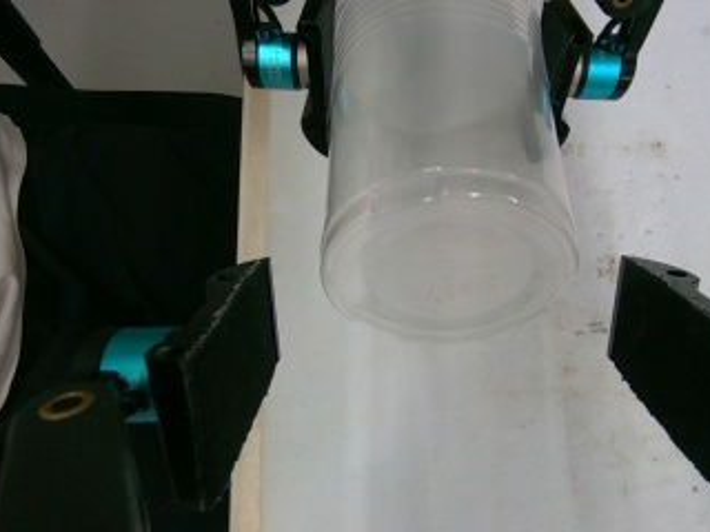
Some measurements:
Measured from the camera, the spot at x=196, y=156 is 0.418 m away.
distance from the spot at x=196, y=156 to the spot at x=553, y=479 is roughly 0.359 m
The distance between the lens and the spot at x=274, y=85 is 0.134 m.
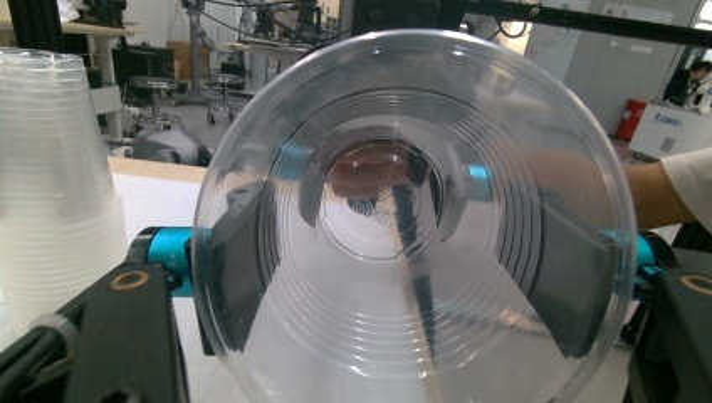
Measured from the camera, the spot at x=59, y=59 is 0.214 m away.
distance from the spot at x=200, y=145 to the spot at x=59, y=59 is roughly 2.204 m
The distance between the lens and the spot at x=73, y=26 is 2.484 m.
